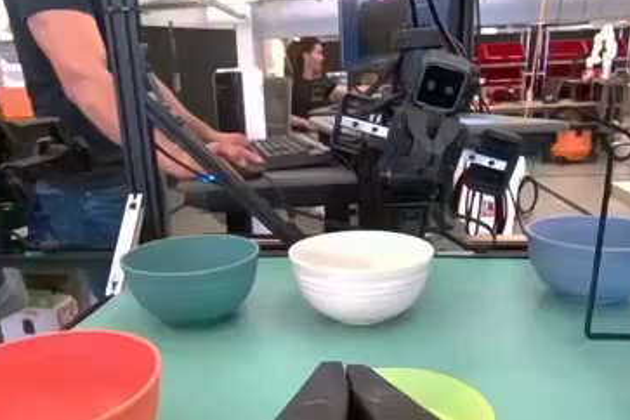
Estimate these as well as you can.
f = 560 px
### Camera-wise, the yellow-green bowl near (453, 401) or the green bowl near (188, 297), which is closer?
The yellow-green bowl.

